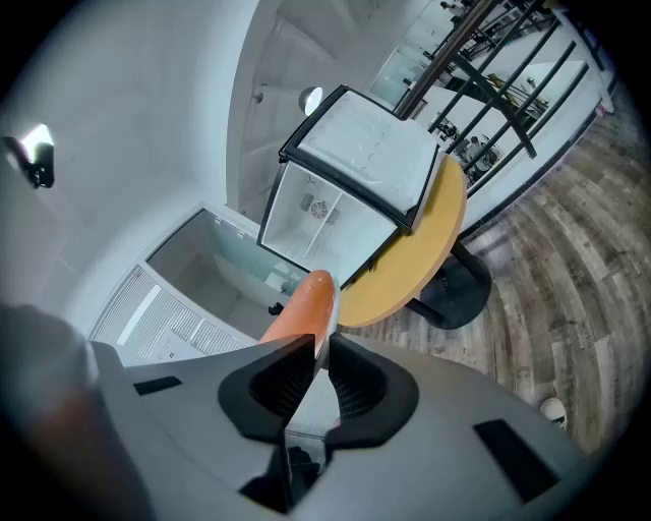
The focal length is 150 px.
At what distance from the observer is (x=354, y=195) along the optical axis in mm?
437

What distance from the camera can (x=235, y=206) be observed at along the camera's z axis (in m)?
1.803

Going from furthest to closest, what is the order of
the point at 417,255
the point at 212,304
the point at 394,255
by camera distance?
the point at 212,304 → the point at 394,255 → the point at 417,255

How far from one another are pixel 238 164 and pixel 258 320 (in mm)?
2941

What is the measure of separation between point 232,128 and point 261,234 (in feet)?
4.198

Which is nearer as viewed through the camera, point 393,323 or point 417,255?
point 417,255

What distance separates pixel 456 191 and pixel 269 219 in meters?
0.642

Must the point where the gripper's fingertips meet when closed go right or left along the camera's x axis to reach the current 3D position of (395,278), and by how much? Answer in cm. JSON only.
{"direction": "right", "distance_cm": 22.6}

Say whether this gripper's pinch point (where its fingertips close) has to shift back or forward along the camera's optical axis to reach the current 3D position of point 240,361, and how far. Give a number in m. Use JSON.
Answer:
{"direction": "back", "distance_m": 0.047}

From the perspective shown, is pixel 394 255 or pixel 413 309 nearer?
pixel 394 255

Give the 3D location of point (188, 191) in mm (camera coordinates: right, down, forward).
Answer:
(-1723, -848, 1482)

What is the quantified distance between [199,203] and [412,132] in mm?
2116

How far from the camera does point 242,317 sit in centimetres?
294.0

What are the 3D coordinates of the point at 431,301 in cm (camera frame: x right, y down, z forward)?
(82.4, 33.2, 101.9)

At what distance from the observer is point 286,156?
1.272 feet

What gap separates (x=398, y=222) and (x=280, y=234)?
1.782 feet

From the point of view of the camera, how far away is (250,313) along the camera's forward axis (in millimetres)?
3062

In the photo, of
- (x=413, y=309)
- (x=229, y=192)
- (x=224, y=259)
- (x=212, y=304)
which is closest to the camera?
(x=413, y=309)

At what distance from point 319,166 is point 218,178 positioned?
1672 millimetres

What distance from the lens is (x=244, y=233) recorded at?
5.414 ft

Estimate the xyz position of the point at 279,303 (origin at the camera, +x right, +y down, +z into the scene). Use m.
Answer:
(-0.739, 0.740, 2.403)

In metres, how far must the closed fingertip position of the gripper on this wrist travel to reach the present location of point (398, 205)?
0.444

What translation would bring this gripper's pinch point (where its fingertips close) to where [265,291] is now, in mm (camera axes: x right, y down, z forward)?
(-985, 508, 2378)

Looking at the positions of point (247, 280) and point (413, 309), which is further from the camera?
point (247, 280)

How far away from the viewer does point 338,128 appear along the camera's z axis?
15.97 inches

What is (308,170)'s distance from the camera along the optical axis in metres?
0.446

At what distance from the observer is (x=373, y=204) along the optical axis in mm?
427
